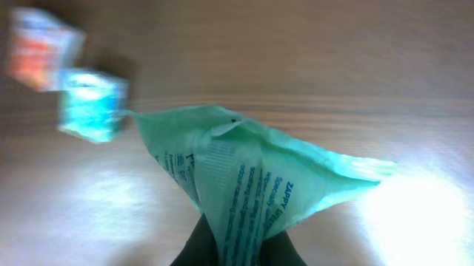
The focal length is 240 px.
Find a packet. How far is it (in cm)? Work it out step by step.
Pixel: (94, 95)
Opposite edges: (85, 138), (96, 71)
Span in the image = sqrt((96 - 85)^2 + (138 - 71)^2) = 68 px
True span ≈ 8.0 cm
Depth = focal length * true span / span in the image = 240 * 8.0 / 68 = 28.2 cm
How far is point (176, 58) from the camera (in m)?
0.263
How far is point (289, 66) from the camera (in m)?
0.244
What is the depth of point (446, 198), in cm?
25.3
